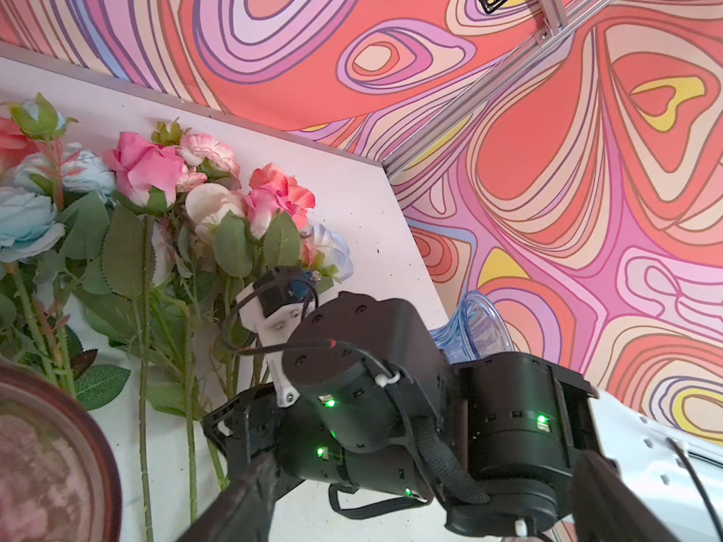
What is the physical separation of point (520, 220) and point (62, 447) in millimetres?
760

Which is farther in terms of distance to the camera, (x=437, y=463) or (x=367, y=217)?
(x=367, y=217)

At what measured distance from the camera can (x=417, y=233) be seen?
0.918 meters

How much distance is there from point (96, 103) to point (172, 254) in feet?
0.664

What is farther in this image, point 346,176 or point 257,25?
point 346,176

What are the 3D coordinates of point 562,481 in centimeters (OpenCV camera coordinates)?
(10.2, 9.9, 18.0)

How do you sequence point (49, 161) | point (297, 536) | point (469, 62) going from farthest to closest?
point (469, 62), point (297, 536), point (49, 161)

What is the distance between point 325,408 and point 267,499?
0.096 meters

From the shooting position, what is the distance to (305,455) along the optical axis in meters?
0.259

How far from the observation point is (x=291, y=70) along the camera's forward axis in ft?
1.951

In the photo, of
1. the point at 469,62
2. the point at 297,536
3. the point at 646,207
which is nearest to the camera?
the point at 297,536

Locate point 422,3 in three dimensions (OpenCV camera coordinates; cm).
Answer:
(9.7, -38.4, 56.8)

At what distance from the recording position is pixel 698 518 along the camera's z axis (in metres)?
0.194

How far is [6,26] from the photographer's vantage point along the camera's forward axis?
16.90 inches

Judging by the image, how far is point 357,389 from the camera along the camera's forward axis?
182 mm

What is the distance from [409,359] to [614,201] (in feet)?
2.159

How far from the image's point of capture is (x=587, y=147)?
0.664 metres

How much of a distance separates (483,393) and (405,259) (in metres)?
0.566

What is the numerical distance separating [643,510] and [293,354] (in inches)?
6.39

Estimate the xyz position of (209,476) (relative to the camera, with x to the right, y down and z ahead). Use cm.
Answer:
(-13.1, 17.1, 37.0)

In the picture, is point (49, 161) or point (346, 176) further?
point (346, 176)

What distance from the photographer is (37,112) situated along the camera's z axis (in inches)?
12.78

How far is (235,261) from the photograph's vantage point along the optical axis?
400mm
